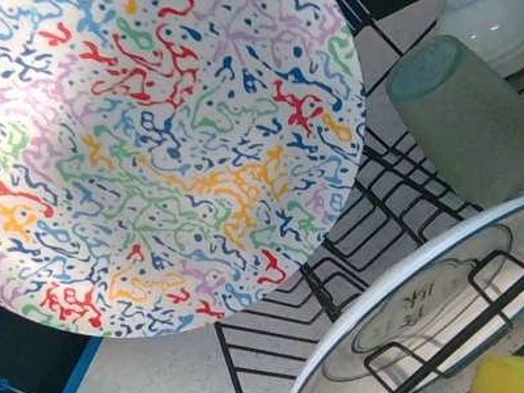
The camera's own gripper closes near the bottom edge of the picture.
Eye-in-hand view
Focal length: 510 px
- Side of the squiggle-patterned plate at (139, 66) with respect to the end effector: left or right?
- Left
- Which direction along the image's vertical axis must the gripper shift to point at the squiggle-patterned plate at (139, 66)?
- Up
- How deep is the squiggle-patterned plate at (139, 66) relative to the fingertips, in the gripper's pointing direction? Give it in inches.
- 8 inches
